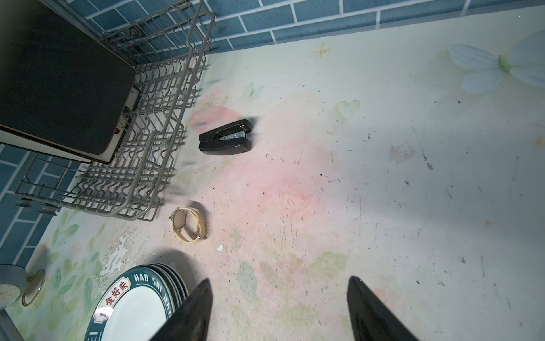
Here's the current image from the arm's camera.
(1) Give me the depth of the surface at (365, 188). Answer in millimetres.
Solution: 258
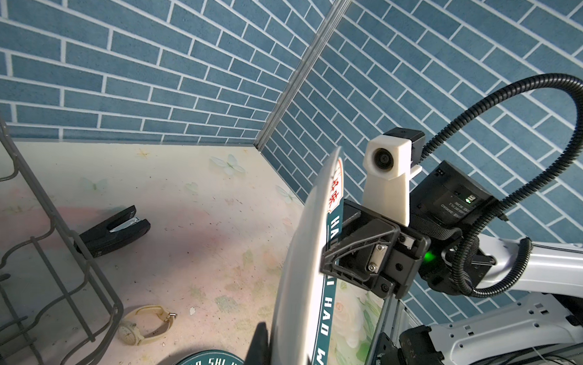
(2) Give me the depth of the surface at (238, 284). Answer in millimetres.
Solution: 428
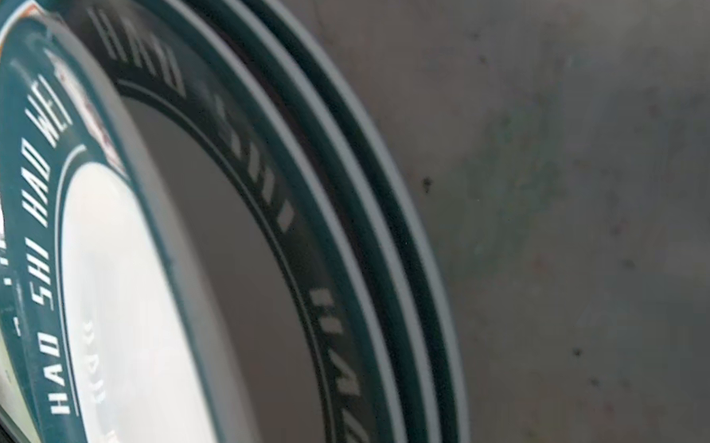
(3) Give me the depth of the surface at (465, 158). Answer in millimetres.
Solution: 98
